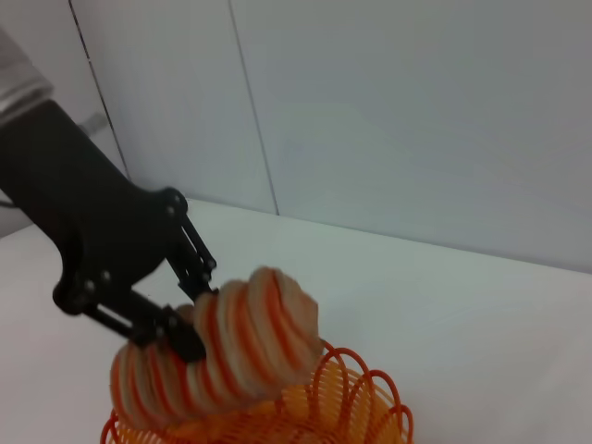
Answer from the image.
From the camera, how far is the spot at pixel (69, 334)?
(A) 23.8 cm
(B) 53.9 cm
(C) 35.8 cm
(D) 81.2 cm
B
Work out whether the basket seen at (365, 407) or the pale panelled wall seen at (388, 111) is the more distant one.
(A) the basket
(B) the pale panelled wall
B
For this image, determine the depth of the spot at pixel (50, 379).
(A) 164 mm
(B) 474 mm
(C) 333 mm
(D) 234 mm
B
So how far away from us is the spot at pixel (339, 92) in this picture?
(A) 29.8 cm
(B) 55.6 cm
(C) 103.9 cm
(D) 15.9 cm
B
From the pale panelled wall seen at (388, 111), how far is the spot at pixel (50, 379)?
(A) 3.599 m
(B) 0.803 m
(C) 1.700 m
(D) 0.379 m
D
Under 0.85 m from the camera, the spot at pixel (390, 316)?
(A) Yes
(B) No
A
